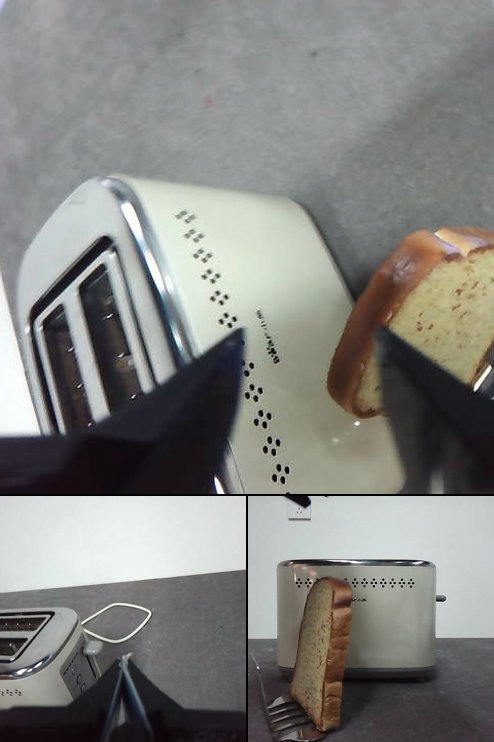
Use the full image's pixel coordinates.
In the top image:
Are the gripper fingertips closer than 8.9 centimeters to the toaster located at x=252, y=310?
No
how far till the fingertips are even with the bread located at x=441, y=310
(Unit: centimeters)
10.1 centimeters ahead.
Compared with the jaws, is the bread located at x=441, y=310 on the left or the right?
For the bread located at x=441, y=310, it's right.
